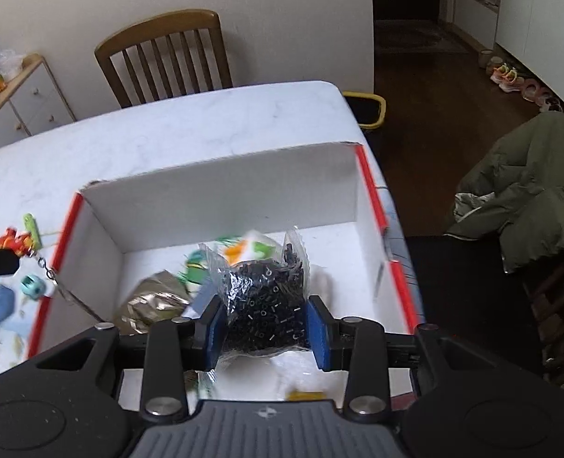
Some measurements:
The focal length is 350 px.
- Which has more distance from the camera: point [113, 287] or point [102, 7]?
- Point [102, 7].
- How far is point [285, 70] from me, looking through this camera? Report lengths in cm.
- ~125.3 cm.
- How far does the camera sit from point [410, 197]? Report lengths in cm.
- ~136.0 cm.
